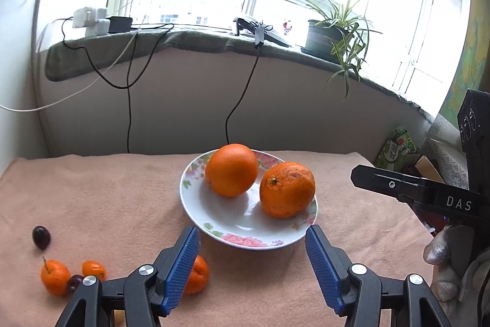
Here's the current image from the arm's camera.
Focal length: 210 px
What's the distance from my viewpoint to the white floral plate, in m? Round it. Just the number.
0.24
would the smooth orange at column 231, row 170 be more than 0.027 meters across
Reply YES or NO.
YES
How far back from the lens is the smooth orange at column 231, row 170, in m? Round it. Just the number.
0.24
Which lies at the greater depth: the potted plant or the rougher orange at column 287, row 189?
potted plant
